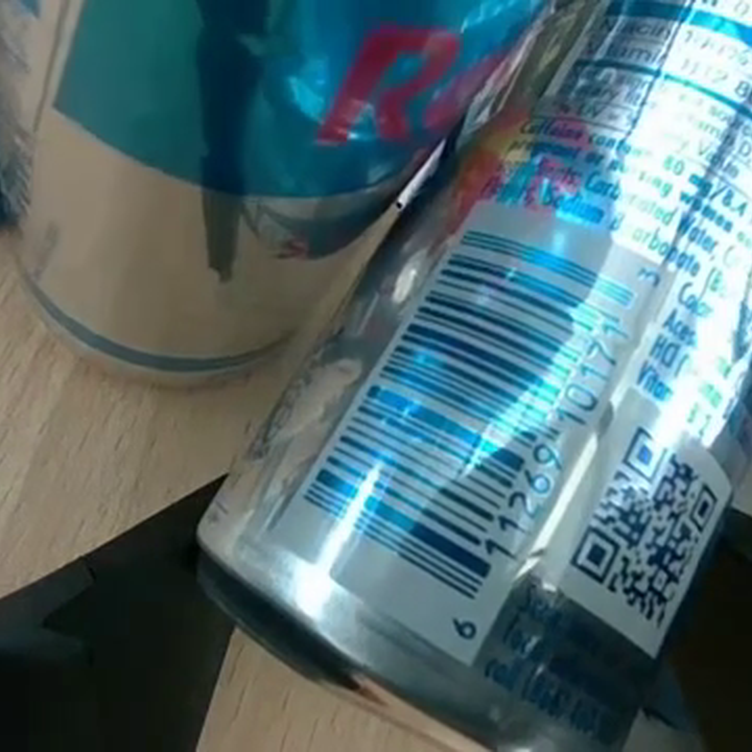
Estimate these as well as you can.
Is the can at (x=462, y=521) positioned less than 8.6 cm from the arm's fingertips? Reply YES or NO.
YES.

